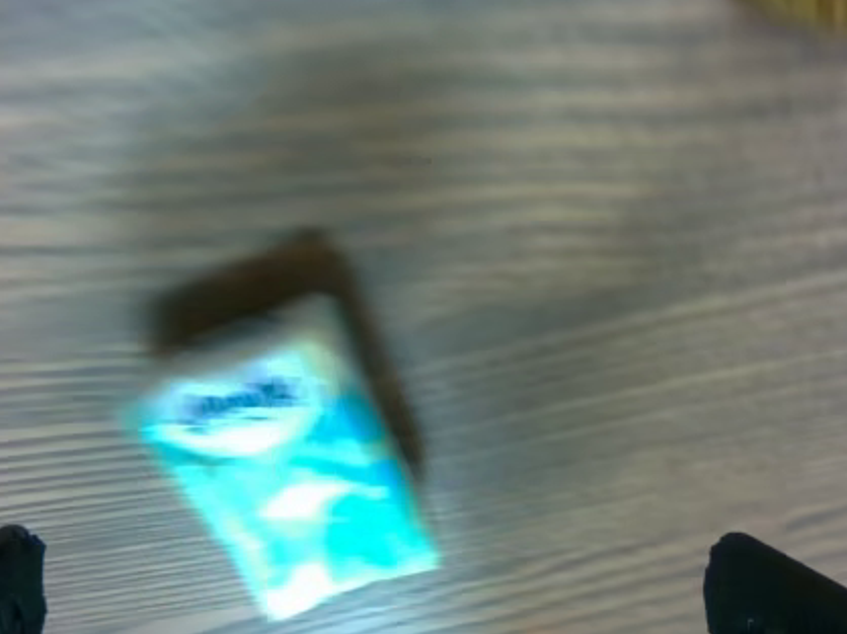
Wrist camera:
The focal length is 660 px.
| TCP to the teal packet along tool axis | 5.3 cm |
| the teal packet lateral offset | 3.0 cm to the left |
